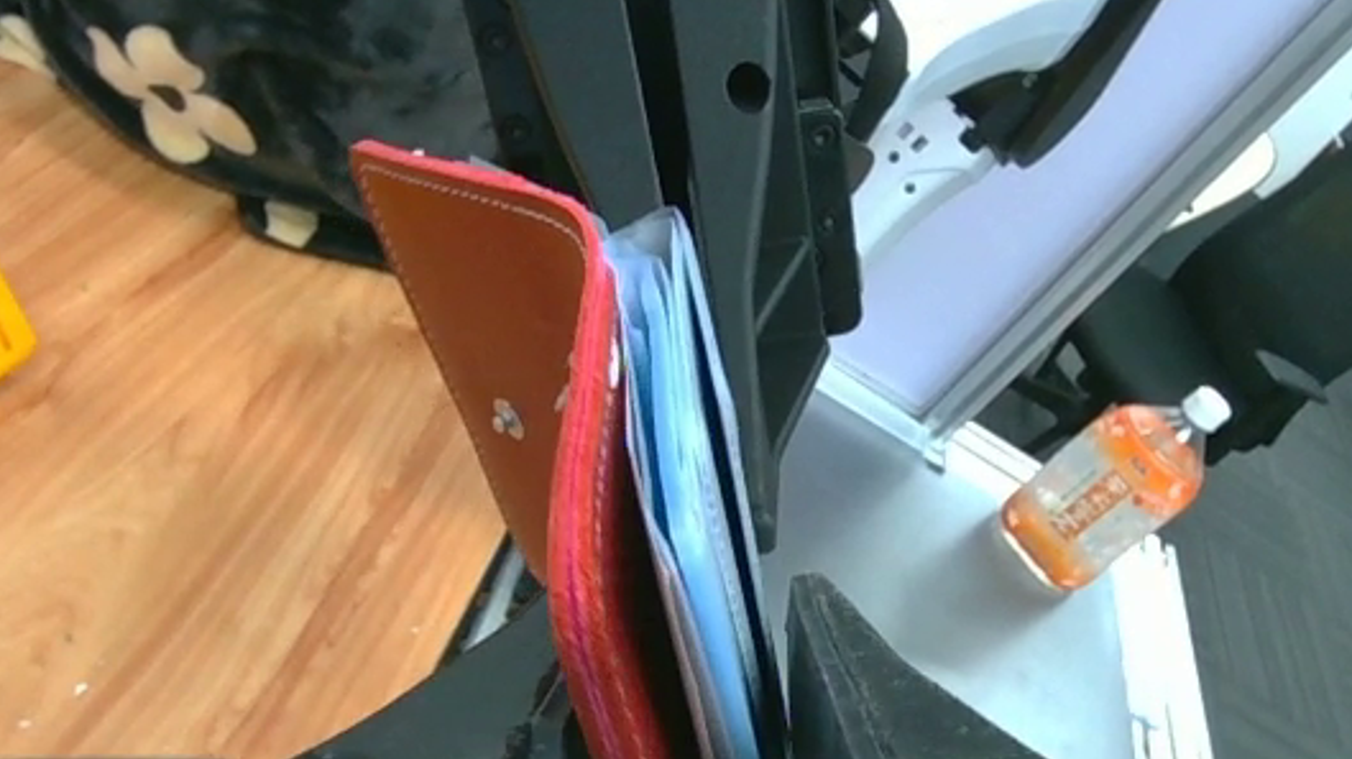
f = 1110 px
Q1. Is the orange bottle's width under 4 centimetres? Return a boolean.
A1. False

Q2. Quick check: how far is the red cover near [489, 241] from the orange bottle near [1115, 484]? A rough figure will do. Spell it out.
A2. Eighty-one centimetres.

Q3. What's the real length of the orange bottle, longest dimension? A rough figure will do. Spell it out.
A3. Twenty centimetres.

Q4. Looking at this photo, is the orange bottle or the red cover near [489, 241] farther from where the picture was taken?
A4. The orange bottle.

